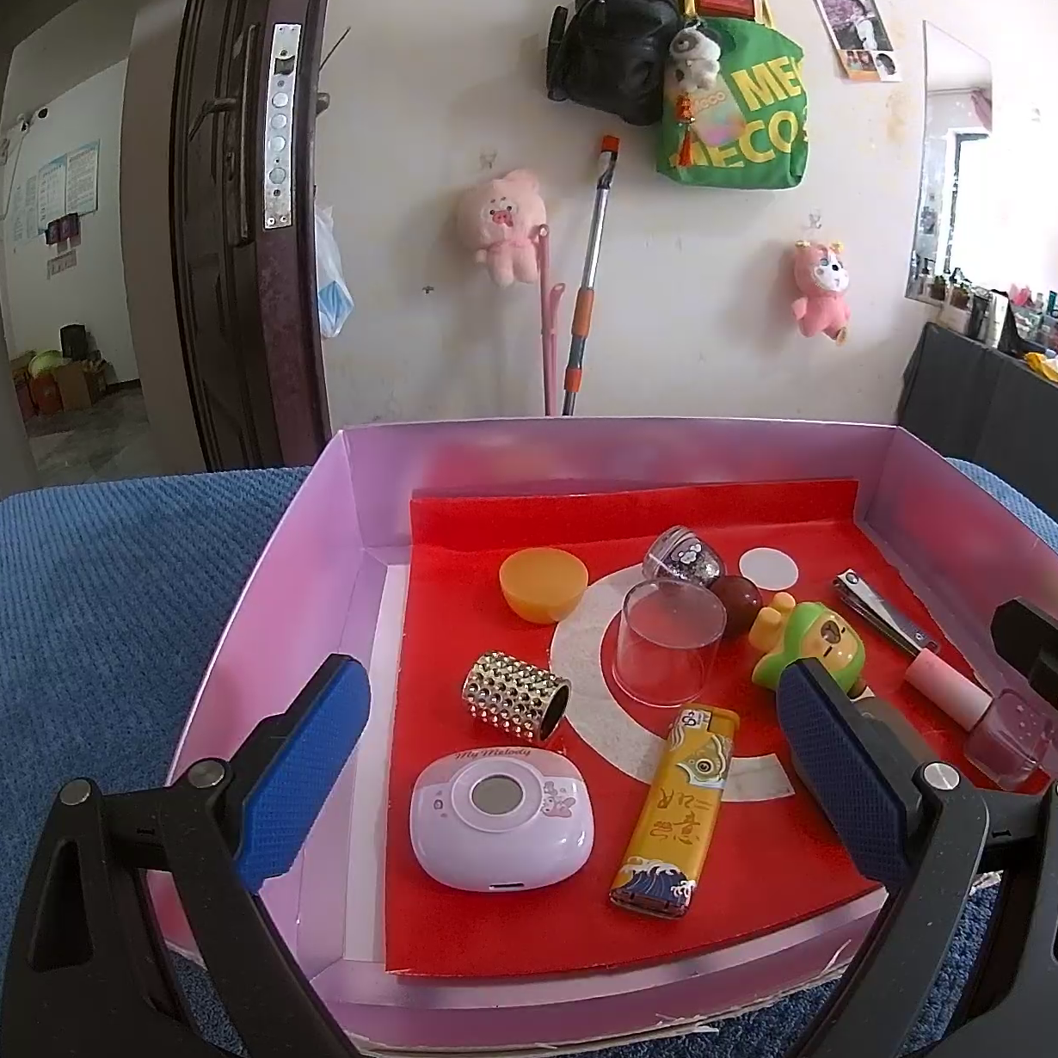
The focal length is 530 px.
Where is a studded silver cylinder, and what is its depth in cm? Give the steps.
Location: (510, 693)
Endpoints: (467, 674), (562, 717)
Span in the image = sqrt((562 - 467)**2 + (717 - 674)**2) = 104 px
Real span ~ 3.5 cm
Depth = focal length * real span / span in the image = 530 * 3.5 / 104 = 17.8 cm
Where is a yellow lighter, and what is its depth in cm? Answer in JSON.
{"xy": [658, 876], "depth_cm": 11.9}
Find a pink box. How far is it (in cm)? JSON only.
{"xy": [328, 584], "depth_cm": 20.0}
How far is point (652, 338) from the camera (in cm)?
115.0
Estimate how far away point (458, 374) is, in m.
1.158
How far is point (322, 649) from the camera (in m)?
0.183
